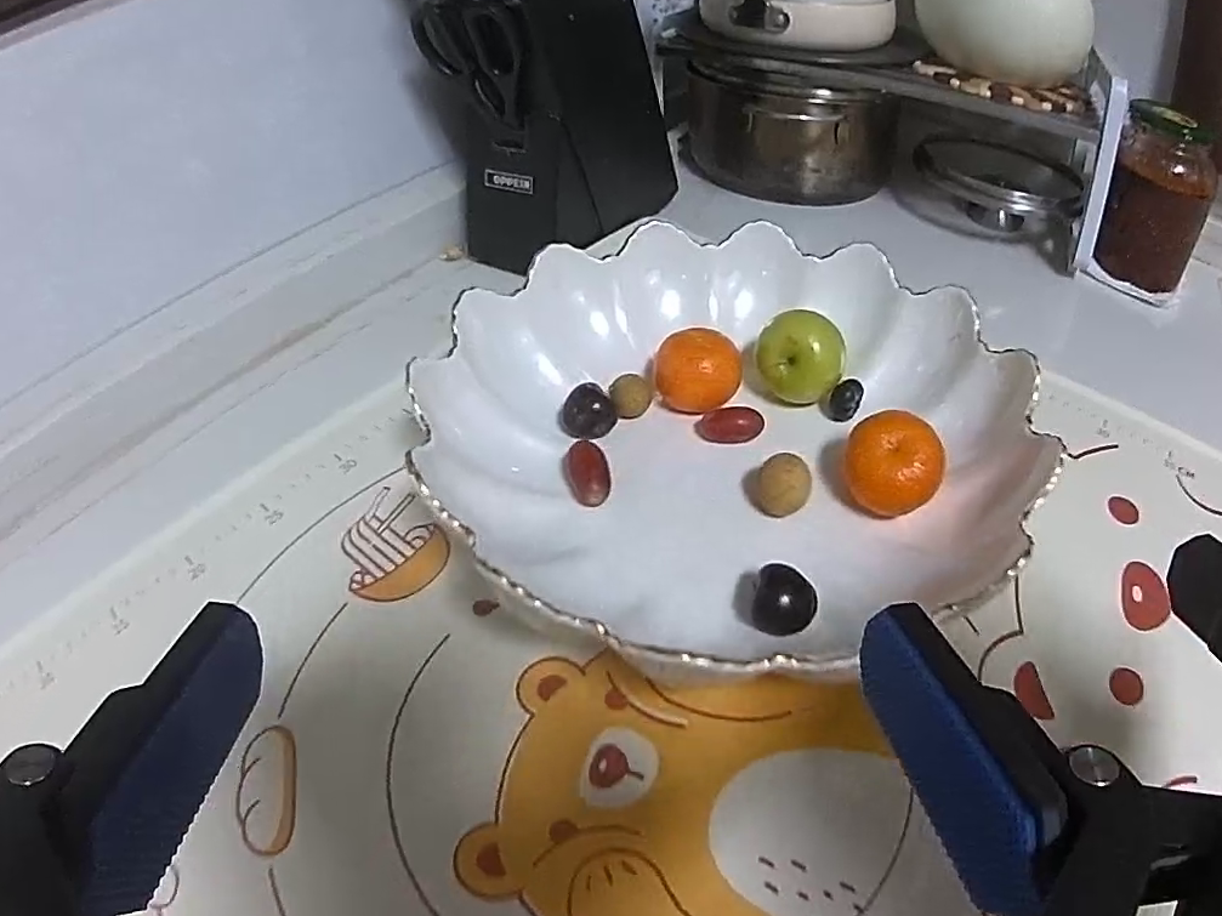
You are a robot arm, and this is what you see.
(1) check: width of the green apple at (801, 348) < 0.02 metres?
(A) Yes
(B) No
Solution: (B)
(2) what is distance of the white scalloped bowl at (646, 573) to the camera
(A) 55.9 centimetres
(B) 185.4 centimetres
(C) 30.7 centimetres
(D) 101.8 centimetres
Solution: (C)
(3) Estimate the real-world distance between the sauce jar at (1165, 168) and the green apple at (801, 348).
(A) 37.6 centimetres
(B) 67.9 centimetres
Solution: (A)
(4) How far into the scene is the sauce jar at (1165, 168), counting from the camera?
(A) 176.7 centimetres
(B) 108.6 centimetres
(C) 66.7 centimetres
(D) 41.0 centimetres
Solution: (D)
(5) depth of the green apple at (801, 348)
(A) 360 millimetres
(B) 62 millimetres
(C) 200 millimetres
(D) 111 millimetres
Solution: (A)
